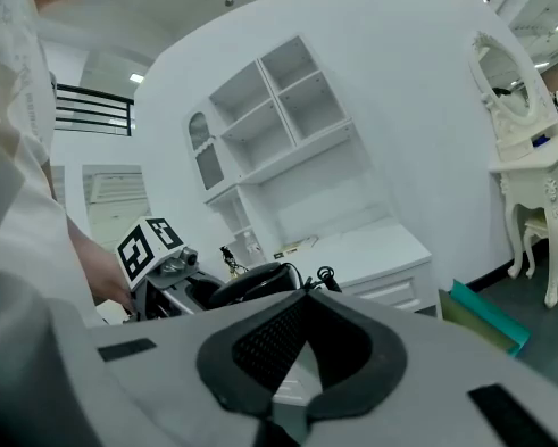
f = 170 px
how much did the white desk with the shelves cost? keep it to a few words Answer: can't tell from the photo
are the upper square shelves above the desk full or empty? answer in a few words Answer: they look empty
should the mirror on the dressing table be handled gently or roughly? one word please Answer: gently
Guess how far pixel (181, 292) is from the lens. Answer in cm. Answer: ~19.7 cm
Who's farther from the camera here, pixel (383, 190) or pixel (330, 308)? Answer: pixel (383, 190)
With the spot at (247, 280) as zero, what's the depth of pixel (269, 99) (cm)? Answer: ~52.2 cm
